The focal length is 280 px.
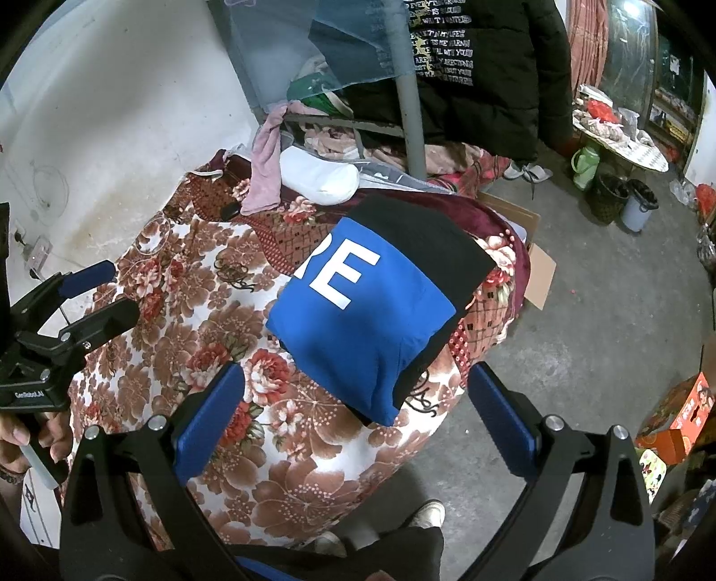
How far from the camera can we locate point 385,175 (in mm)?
774

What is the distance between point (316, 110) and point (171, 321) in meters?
0.933

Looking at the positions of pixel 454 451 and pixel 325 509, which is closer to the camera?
pixel 325 509

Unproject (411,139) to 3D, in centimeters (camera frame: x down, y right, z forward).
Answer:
(-38.8, 14.0, 62.7)

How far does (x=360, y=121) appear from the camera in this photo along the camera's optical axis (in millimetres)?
713

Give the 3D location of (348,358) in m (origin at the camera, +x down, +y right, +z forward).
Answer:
(0.103, -0.013, 0.400)

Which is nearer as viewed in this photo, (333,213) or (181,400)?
(181,400)

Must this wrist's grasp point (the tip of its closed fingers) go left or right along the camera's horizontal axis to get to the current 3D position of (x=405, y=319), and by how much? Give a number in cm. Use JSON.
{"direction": "right", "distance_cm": 7.0}

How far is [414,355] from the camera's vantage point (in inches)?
15.52

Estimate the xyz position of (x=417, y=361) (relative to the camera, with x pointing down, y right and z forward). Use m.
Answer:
(0.107, 0.089, 0.395)

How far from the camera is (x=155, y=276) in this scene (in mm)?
857

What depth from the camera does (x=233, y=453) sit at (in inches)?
18.62

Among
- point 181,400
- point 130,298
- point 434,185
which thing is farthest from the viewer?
point 130,298

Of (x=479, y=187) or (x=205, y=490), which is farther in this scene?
(x=479, y=187)

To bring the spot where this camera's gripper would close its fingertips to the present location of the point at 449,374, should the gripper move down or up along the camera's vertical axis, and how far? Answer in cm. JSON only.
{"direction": "down", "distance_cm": 12.6}

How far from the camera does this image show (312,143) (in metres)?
0.895

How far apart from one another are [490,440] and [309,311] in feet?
2.938

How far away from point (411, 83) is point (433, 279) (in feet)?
1.518

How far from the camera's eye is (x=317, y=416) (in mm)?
488

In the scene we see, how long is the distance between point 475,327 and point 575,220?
4.922 feet

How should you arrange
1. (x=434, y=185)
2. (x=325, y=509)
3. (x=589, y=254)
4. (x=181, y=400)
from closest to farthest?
(x=325, y=509) < (x=181, y=400) < (x=434, y=185) < (x=589, y=254)

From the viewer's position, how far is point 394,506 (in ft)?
2.560

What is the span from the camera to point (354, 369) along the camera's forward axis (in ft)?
1.289

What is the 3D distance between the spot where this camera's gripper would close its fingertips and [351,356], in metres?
0.279

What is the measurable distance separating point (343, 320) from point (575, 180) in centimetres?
209.7

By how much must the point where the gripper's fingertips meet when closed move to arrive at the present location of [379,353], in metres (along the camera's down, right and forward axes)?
(0.057, 0.031, 0.266)

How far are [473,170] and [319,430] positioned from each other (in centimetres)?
90.2
